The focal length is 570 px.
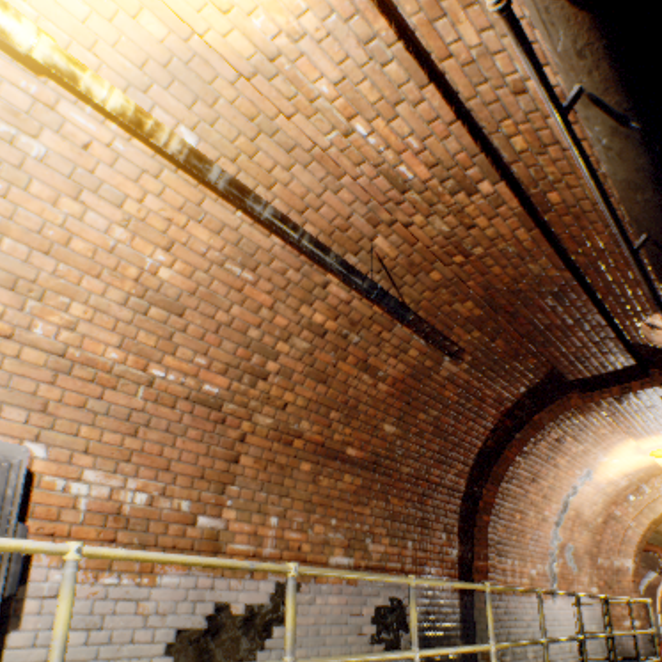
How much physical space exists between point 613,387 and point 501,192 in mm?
4167

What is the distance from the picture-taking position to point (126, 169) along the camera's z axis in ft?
12.3

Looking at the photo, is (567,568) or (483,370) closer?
(483,370)

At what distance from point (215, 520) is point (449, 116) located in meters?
3.36

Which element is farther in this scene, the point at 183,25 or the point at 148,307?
the point at 148,307

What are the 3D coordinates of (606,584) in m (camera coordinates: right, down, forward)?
(5.94, 5.46, 11.04)

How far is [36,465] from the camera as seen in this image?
11.9ft

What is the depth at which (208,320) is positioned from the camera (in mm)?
4445

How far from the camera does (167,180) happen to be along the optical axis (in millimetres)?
3867

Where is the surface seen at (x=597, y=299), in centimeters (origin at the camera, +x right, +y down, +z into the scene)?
(262, -29, 546)

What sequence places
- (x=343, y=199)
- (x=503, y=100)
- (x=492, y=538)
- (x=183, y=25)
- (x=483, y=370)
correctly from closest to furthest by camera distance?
(x=183, y=25) → (x=503, y=100) → (x=343, y=199) → (x=483, y=370) → (x=492, y=538)

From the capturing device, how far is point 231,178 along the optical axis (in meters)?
3.54

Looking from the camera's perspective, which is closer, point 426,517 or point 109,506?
point 109,506

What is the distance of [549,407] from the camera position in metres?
7.53

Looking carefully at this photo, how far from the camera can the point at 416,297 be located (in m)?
5.29

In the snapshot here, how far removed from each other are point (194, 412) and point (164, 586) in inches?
51.4

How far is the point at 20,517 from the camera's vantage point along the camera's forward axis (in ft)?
11.4

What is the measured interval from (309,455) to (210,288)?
1902mm

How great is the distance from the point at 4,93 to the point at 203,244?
1.33 metres

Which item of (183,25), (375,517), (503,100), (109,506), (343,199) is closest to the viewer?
(183,25)

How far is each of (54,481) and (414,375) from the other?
3.55m

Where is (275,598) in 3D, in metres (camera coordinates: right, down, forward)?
(-0.47, 2.31, 4.63)

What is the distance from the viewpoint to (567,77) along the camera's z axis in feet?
6.83
